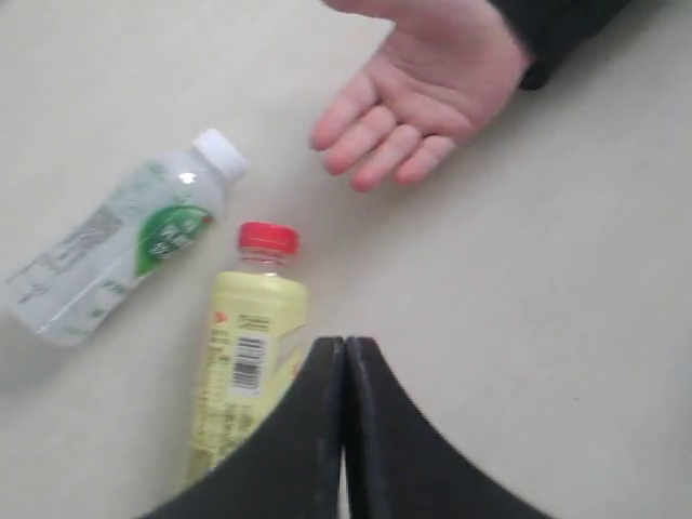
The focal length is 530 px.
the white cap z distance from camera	36.2 cm.
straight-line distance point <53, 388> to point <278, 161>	22.9 cm.
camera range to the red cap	35.0 cm.
